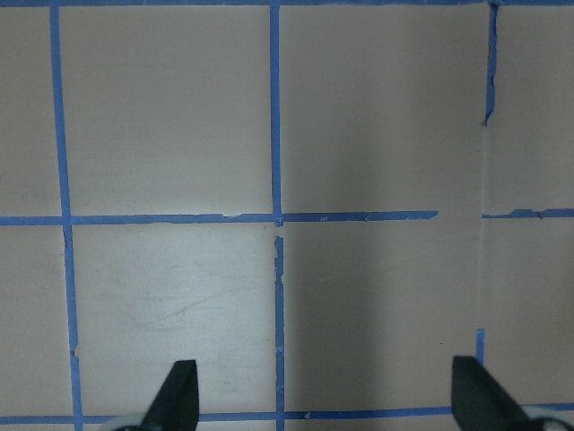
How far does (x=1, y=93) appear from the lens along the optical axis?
458mm

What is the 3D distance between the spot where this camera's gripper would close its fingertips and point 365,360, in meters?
0.37

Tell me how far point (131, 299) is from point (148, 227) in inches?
3.43

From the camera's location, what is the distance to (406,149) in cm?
47.7

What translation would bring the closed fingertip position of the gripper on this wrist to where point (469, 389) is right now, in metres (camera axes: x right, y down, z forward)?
(0.045, -0.003, -0.029)

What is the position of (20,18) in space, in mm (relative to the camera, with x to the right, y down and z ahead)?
(-297, -215, 451)

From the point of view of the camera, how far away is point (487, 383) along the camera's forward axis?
123mm

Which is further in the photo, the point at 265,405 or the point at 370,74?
the point at 265,405

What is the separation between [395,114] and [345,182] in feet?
0.31

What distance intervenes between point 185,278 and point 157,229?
0.215 feet

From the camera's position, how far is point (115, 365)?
49.1 centimetres

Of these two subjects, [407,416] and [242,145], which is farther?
[407,416]

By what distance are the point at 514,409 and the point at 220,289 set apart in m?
0.40

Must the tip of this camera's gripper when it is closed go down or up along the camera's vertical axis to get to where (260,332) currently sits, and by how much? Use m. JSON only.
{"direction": "down", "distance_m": 0.081}

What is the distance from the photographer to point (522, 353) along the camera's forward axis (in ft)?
1.65

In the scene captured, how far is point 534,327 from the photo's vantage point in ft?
1.65

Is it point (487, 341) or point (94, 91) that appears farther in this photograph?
point (487, 341)

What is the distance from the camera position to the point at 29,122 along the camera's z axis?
0.46 m

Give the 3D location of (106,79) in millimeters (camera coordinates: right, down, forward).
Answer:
(-205, -150, 460)

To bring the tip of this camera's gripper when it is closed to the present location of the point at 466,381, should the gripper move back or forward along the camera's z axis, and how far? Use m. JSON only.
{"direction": "back", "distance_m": 0.028}

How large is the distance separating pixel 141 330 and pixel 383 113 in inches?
14.87

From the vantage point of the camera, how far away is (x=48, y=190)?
46.9 centimetres

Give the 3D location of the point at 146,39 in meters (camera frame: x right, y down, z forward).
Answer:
(-0.159, -0.193, 0.457)

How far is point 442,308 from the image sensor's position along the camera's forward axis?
49.6cm

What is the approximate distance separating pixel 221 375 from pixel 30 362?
22.5 cm
